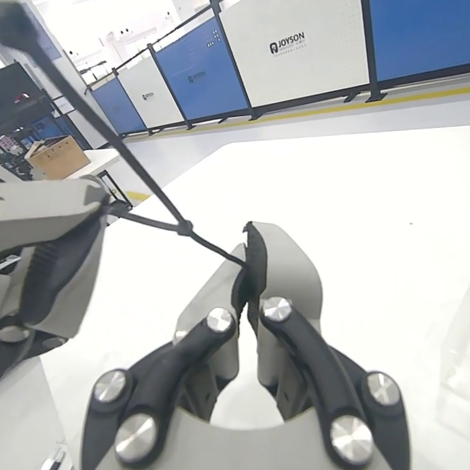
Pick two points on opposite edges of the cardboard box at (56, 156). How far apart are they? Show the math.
Real size ≈ 22.6 cm
Edges: (39, 169), (76, 142)
Size in the image = √((76 - 39)² + (169 - 142)²) = 46 px
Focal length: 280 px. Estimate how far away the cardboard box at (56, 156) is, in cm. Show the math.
Depth = focal length · real size / size in the image = 280 · 22.6 / 46 = 137.6 cm
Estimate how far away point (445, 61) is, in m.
1.812
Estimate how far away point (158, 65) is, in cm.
334.3
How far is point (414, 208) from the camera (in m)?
0.308
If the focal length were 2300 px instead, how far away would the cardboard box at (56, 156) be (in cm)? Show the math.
Depth = focal length · real size / size in the image = 2300 · 22.6 / 46 = 1130.0 cm
